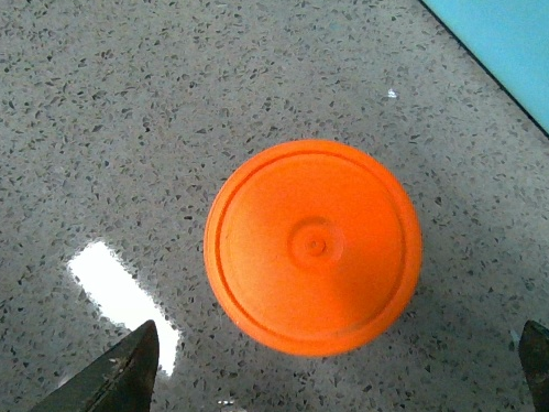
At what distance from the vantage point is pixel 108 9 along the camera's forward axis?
0.189 m

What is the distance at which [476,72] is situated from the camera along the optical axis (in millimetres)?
184

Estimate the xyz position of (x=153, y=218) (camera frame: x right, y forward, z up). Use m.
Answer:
(-0.046, 0.169, -0.005)

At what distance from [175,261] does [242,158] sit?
1.88 inches

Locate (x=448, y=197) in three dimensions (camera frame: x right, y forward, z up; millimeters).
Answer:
(70, 173, 3)

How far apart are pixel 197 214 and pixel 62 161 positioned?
0.057 m

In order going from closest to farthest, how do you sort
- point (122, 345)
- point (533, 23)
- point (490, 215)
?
point (122, 345), point (533, 23), point (490, 215)

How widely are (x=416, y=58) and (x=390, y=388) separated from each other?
13.4 cm

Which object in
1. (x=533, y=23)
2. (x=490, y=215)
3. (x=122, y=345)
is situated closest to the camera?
(x=122, y=345)

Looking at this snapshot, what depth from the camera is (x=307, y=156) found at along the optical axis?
94 mm

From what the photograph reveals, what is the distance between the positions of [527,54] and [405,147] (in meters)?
0.053

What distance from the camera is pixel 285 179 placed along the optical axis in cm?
9.2

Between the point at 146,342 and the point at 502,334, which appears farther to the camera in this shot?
the point at 502,334

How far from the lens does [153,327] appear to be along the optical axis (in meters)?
0.094

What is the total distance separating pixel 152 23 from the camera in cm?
18.7

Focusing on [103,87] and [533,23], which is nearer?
[533,23]

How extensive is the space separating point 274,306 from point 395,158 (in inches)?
4.28

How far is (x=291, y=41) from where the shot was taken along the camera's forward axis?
0.613ft

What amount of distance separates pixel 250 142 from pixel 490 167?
0.321ft

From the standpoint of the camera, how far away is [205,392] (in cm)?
15.7

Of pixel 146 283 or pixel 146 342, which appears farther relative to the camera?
pixel 146 283

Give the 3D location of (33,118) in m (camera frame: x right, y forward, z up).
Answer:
(-0.095, 0.178, 0.034)

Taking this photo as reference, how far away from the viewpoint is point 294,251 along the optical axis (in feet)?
0.293
